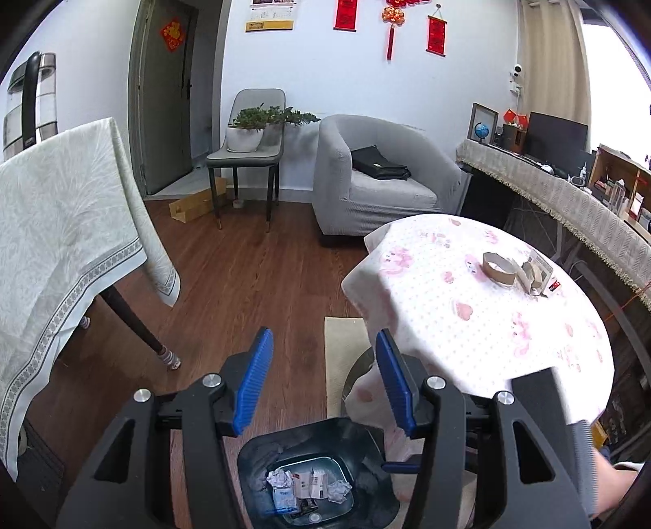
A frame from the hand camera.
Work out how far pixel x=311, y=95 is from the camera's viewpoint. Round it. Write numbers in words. One hundred thirty-three centimetres
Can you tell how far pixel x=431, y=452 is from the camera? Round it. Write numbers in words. Five centimetres
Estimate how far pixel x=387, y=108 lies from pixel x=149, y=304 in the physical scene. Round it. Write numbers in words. One hundred seventy-six centimetres
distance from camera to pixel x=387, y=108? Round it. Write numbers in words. One hundred thirty-eight centimetres
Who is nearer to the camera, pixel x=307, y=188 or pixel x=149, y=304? Pixel x=149, y=304
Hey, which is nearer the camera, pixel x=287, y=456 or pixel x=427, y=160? Pixel x=287, y=456
